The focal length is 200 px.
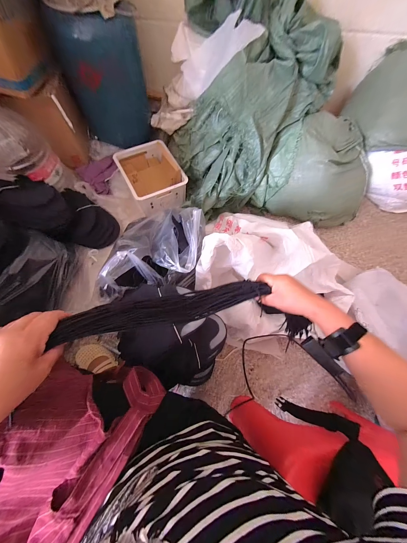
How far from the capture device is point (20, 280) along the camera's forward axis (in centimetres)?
61.0

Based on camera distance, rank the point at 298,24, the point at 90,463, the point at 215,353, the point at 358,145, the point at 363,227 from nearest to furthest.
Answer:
1. the point at 90,463
2. the point at 215,353
3. the point at 298,24
4. the point at 358,145
5. the point at 363,227

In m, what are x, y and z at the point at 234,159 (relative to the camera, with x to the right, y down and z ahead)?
(0.123, -0.440, 0.772)

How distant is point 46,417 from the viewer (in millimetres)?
281

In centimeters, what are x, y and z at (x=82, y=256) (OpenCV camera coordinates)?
(-50.2, -6.3, 81.8)

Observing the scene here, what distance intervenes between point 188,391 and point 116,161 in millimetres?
1007

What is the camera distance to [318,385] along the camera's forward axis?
733 millimetres

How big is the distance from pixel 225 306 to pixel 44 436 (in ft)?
1.087

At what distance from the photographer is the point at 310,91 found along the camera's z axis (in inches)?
30.55

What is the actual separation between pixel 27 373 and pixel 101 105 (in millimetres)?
1121

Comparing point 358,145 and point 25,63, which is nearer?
point 25,63

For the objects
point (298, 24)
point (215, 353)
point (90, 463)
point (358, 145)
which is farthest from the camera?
point (358, 145)

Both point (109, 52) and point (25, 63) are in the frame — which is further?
point (109, 52)

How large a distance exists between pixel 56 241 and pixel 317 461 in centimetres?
96.0

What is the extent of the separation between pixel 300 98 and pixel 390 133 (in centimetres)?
48.8

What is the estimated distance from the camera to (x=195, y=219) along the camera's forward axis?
2.041 ft

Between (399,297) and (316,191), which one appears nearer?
(399,297)

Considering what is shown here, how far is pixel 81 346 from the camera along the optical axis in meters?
0.723

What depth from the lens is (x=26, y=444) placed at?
26.0 centimetres

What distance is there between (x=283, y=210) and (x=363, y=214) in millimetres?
445

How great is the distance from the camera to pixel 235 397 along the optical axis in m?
0.698

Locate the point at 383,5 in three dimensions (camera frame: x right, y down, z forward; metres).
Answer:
(1.067, -1.574, 1.164)

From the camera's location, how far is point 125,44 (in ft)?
2.433
